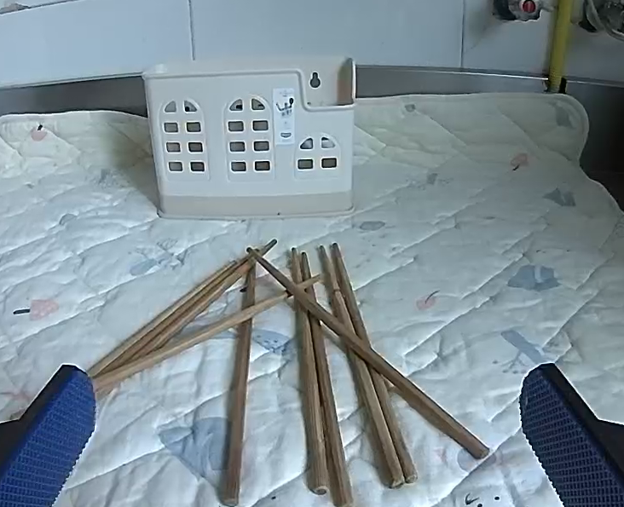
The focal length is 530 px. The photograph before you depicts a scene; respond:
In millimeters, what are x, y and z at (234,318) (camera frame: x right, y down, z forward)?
(-52, 44, 353)

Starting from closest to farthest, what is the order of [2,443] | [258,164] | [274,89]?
[2,443], [274,89], [258,164]

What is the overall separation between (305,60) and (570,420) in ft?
1.52

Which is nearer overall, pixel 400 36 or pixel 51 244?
pixel 51 244

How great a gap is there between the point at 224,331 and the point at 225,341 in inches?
0.42

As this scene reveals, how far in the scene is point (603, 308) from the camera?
0.35 metres

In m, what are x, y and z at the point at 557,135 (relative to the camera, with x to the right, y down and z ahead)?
(0.309, -0.144, 0.596)

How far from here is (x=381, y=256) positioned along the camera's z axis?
43.7 centimetres

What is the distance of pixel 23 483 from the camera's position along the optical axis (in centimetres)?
7.5

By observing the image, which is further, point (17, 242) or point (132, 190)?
point (132, 190)

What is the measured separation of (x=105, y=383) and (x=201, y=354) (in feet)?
0.21

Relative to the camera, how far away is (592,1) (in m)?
0.52

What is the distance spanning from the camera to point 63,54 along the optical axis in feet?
2.00

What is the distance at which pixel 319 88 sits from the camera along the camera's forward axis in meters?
0.50

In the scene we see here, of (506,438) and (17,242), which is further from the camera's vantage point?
(17,242)

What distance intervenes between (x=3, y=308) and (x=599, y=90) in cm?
69.3

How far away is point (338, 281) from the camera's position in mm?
399

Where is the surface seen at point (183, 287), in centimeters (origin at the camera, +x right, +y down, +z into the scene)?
(-9.9, 2.7, 39.8)

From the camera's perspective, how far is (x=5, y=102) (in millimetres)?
628

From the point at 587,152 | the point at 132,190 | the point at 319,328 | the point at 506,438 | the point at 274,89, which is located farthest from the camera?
the point at 587,152

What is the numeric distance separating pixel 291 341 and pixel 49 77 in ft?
1.75

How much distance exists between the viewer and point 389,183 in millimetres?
568

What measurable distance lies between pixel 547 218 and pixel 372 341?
26.1 centimetres
